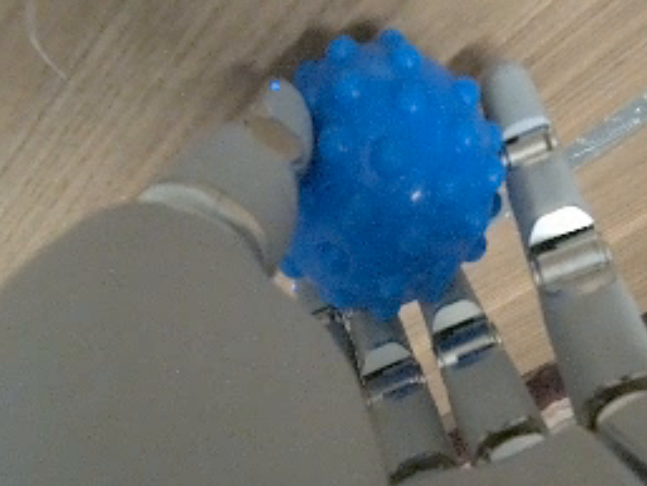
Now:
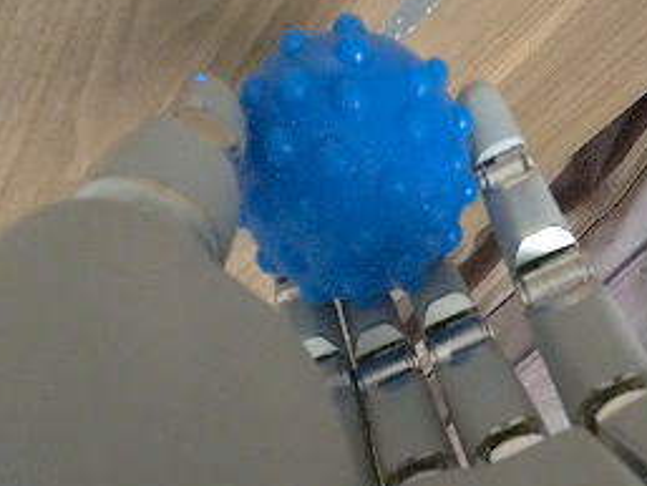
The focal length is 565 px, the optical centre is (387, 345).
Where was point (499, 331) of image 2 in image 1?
out of view
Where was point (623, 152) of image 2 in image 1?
out of view
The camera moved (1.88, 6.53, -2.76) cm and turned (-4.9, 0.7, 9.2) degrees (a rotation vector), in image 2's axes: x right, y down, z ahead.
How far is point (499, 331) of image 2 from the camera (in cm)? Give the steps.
In image 1: out of view, so can't triangulate
Estimated depth ≈ 48.5 cm
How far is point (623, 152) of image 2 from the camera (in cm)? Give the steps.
In image 1: out of view, so can't triangulate
Estimated depth ≈ 46.7 cm
